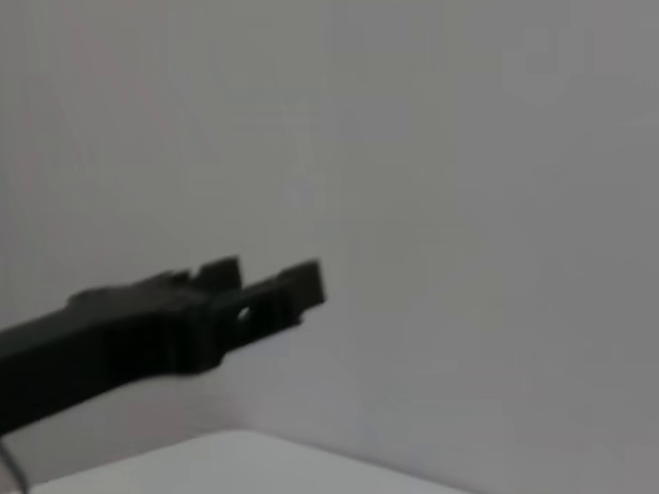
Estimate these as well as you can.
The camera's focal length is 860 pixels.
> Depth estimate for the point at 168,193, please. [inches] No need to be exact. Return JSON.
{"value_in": 34}
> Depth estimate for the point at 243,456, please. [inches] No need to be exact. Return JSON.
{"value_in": 29}
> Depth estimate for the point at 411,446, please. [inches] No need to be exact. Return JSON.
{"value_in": 26}
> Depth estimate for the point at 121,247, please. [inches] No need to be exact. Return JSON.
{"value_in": 37}
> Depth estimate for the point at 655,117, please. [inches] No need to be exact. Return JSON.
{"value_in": 20}
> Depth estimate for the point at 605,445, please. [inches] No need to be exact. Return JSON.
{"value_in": 21}
